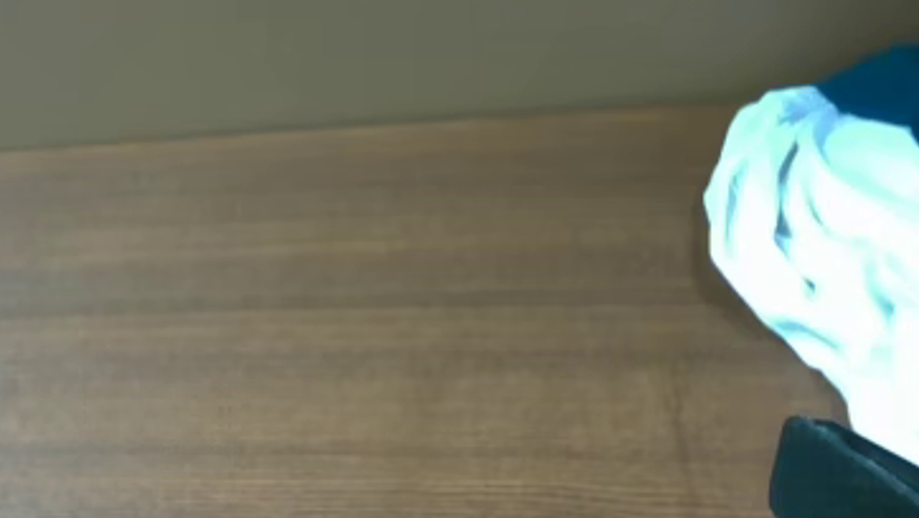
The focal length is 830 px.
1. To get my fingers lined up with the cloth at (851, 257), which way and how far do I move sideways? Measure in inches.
Right 8.3 inches
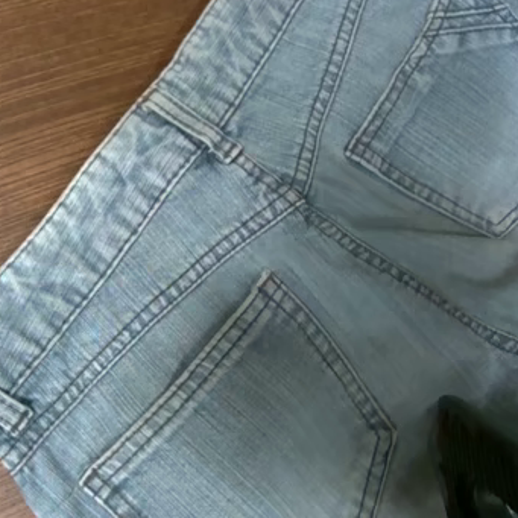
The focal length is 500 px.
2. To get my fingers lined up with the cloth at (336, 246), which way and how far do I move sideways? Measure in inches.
Right 2.9 inches
